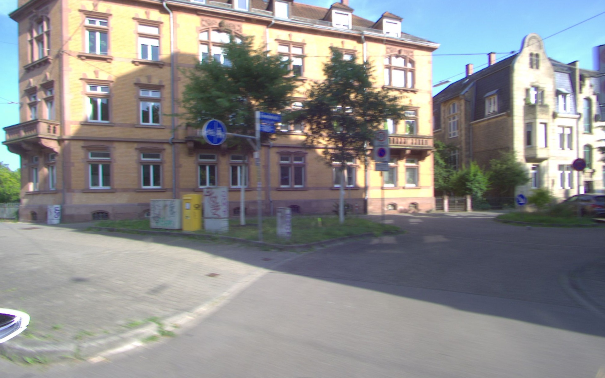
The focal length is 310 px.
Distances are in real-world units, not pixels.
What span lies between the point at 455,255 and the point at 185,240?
7562mm

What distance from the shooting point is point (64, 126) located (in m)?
17.5

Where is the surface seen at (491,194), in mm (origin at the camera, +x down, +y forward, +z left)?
(0, 30086, -18322)

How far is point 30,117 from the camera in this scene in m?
19.4

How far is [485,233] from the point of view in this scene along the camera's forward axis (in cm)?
1211

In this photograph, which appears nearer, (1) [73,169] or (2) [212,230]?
(2) [212,230]

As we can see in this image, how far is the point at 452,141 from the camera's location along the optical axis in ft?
111

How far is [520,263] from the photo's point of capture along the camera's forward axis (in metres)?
7.11

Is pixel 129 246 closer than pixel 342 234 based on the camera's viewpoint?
Yes

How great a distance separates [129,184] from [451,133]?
3165 centimetres

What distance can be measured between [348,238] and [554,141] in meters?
30.2

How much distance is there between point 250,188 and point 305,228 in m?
9.43

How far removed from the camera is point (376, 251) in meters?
8.19

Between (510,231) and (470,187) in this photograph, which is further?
(470,187)

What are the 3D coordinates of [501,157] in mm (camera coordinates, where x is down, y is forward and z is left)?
(-3387, 29059, -18678)

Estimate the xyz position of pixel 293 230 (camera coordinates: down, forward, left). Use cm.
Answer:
(120, 1081, 33)

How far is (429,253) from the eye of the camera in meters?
8.12

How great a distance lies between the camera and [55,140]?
17.4m

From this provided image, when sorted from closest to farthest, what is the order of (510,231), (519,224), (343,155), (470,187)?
1. (343,155)
2. (510,231)
3. (519,224)
4. (470,187)

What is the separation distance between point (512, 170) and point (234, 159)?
23902 mm

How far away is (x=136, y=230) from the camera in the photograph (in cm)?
1133

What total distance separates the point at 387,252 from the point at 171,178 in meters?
15.2

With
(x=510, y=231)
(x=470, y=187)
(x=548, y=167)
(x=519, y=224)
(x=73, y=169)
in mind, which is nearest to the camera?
(x=510, y=231)
